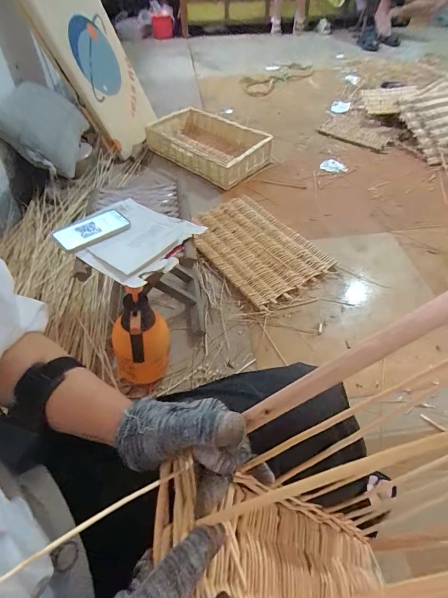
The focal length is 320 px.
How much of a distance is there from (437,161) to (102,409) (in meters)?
1.598

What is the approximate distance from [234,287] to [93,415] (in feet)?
2.371

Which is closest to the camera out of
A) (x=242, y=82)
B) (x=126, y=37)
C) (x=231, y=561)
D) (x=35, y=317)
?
(x=231, y=561)

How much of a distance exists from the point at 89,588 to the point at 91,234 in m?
0.606

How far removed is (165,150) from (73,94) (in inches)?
15.25

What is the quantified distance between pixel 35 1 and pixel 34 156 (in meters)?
0.479

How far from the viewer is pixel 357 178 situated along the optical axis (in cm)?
133.2

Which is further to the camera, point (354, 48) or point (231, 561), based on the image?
point (354, 48)

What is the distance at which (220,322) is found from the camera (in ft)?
3.074

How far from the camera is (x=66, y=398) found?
0.305 meters

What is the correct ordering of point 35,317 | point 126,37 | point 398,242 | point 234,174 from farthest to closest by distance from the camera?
point 126,37
point 234,174
point 398,242
point 35,317

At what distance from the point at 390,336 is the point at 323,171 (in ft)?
4.444

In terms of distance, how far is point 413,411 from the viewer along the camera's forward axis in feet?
2.493

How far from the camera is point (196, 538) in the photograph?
21.6cm

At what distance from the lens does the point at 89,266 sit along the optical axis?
2.172 feet

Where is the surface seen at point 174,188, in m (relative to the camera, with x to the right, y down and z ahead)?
(-0.124, -0.274, 0.802)

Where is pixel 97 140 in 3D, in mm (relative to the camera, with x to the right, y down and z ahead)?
(-510, -638, 1294)

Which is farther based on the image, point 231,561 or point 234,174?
point 234,174

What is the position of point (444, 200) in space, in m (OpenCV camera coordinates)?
(0.854, -0.379, 1.245)

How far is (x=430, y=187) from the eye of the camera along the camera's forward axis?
4.287ft

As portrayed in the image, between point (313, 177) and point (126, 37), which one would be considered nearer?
point (313, 177)

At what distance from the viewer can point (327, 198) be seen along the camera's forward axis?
1.275 meters

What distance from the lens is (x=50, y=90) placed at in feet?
3.911
